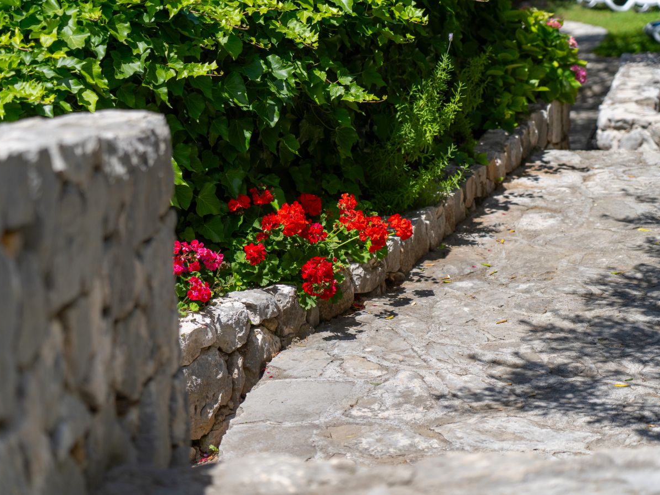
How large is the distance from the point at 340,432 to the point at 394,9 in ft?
10.5

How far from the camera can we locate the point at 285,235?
4.49 metres

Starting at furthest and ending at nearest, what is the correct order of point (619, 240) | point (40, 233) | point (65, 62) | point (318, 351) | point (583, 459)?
point (619, 240) > point (318, 351) > point (65, 62) > point (583, 459) > point (40, 233)

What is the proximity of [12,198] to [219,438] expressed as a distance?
2735 mm

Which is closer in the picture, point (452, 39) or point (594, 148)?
point (452, 39)

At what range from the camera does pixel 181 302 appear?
400cm

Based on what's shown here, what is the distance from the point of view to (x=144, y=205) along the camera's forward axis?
2076 millimetres

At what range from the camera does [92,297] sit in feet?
5.89

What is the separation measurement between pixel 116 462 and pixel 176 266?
7.09 feet

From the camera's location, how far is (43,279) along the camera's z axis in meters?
1.58

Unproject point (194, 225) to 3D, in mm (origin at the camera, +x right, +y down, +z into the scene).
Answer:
(-781, -128, 4537)

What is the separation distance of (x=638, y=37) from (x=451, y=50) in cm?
1013

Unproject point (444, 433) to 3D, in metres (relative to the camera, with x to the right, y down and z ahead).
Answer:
(0.51, 0.82, 3.49)

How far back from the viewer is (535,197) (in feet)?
23.0

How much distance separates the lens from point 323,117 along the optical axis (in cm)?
527

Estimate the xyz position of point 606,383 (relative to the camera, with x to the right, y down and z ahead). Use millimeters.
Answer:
(1385, 679, 3939)

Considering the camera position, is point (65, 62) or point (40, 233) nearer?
point (40, 233)

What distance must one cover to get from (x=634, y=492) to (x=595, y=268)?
3.61m

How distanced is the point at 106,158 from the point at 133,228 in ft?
0.81

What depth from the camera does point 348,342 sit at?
14.9 ft

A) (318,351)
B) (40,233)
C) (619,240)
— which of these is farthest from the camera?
(619,240)

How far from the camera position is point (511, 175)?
25.1ft

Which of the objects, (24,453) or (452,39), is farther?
(452,39)
